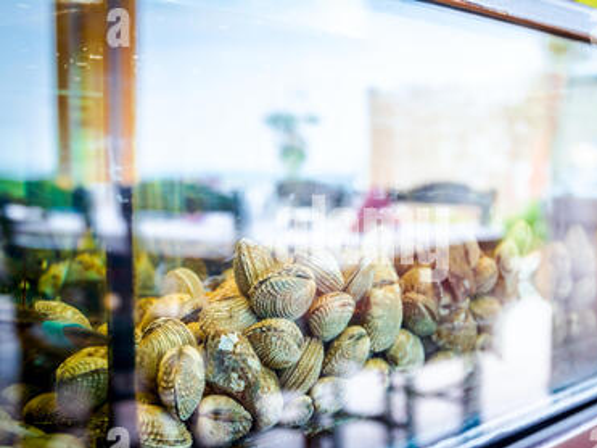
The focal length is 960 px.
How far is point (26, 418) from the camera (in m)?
0.673
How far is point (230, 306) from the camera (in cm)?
71.8
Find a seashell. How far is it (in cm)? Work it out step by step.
Pixel: (181, 381)
Edge pixels: (181, 419), (184, 345)
Span in pixels = √((184 - 181)² + (419 - 345)²) = 74 px
True span ≈ 5.2 cm
Distance from the camera = focal length · true span / span in pixels = 960 · 5.2 / 74 = 67.5 cm
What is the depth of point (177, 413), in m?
0.674
